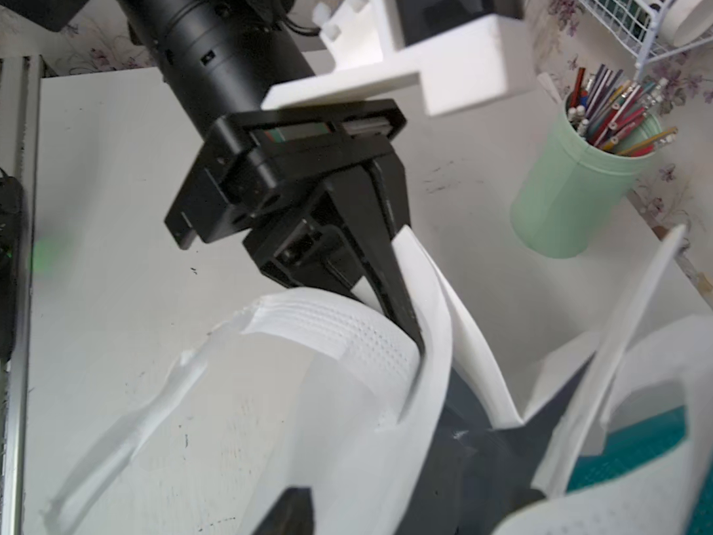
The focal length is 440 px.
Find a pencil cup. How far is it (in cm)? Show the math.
Position in the image: (577, 182)
Opposite edges: (531, 169), (610, 210)
Size in pixels = √((610 - 531)² + (210 - 169)²) = 89 px
True size ≈ 9.2 cm
Distance from the camera = focal length × true size / size in pixels = 440 × 9.2 / 89 = 45.5 cm
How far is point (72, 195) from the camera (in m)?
0.491
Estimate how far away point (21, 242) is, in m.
0.454
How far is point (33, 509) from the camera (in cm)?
33.9
